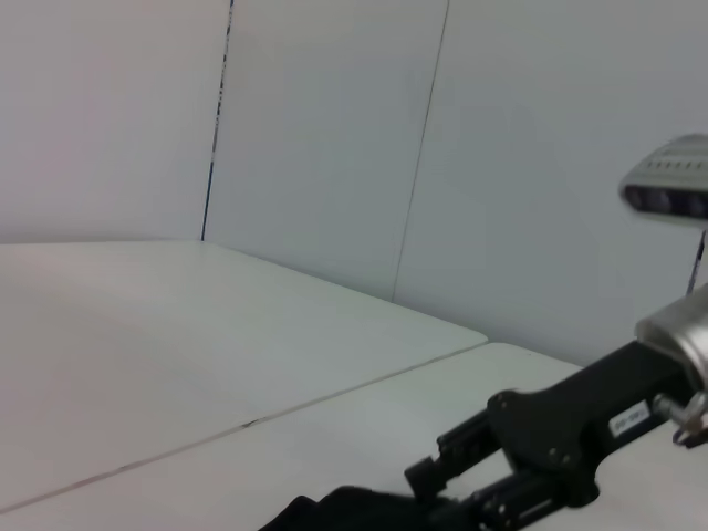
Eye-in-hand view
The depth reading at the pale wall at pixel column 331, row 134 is 41 inches.
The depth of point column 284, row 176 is 44 inches.
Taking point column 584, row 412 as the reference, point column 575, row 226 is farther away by 21 inches.
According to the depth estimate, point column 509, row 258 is 36 inches from the camera.
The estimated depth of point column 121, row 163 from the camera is 42 inches.
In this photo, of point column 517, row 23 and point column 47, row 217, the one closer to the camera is point column 517, row 23.
